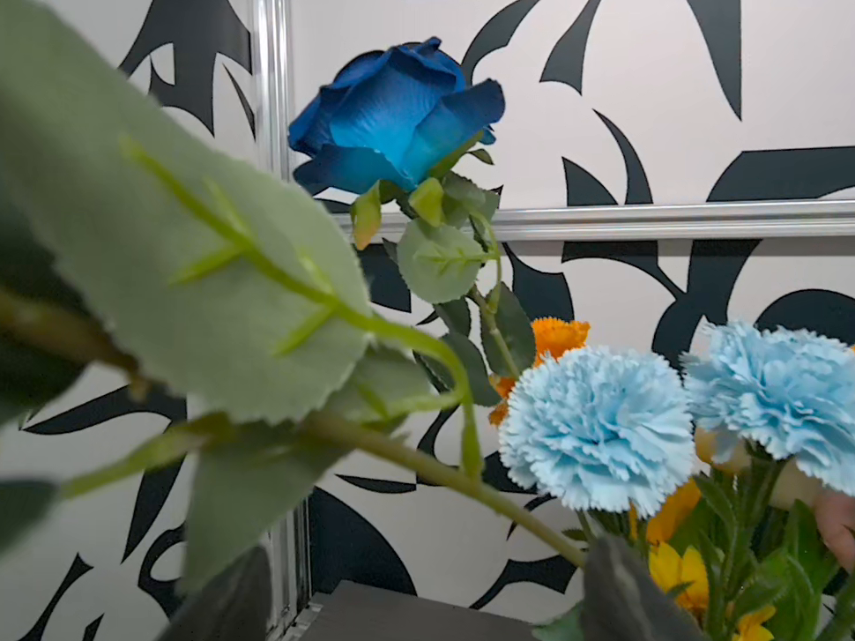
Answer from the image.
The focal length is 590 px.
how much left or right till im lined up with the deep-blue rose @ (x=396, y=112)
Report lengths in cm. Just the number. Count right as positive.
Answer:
-0.6
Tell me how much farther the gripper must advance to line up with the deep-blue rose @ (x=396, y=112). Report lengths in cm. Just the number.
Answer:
13.4
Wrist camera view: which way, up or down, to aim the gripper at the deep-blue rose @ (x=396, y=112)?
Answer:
up
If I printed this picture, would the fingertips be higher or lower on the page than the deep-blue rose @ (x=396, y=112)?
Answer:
lower
